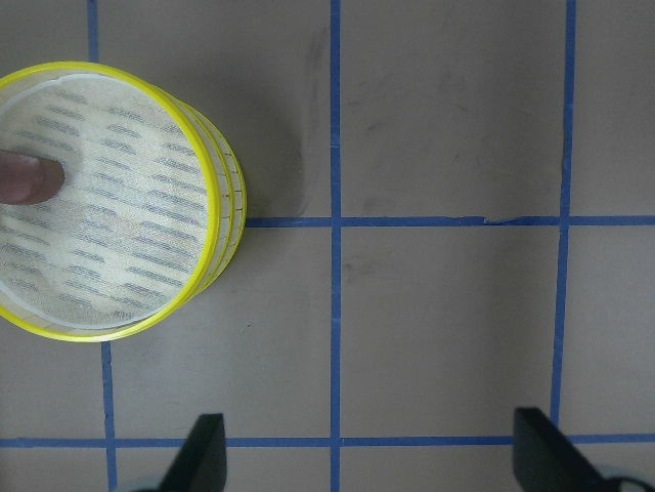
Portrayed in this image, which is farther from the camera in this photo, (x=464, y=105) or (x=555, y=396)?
(x=555, y=396)

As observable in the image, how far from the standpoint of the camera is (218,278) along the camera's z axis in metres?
0.493

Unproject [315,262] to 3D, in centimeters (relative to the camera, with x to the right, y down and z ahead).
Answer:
(-1.9, 2.1, 49.2)

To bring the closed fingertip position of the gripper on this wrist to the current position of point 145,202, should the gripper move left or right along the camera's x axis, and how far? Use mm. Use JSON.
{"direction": "left", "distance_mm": 169}

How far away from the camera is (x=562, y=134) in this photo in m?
0.479

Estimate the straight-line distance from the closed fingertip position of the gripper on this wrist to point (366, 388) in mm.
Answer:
360

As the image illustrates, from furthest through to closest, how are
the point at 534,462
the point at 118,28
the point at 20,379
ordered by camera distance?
the point at 20,379
the point at 118,28
the point at 534,462

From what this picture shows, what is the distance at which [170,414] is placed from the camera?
1.668ft

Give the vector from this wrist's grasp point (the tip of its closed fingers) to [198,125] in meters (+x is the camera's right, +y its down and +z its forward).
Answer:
(-0.118, -0.153, 0.215)

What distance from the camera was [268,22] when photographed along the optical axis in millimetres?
465

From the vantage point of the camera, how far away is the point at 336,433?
511 mm

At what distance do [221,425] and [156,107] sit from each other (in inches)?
12.26

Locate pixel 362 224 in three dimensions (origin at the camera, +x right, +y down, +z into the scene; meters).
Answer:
(0.030, -0.019, 0.488)

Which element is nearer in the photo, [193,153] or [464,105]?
[193,153]

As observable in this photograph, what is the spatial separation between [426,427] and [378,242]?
0.208m

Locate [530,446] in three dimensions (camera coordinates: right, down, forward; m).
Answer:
(0.055, 0.057, 0.132)

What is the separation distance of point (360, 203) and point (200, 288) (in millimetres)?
183

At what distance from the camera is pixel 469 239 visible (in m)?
0.490

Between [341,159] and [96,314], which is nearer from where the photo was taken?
[96,314]

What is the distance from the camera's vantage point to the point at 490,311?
1.634 ft

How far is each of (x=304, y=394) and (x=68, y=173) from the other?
1.023 ft

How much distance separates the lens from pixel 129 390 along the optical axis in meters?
0.505

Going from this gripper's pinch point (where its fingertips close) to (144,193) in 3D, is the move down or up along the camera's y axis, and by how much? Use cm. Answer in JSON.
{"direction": "up", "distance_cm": 10.2}

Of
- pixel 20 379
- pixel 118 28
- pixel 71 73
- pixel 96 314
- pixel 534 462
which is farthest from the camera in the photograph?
pixel 20 379

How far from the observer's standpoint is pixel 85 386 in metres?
0.505

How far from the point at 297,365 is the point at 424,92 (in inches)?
12.21

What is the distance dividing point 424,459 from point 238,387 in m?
0.216
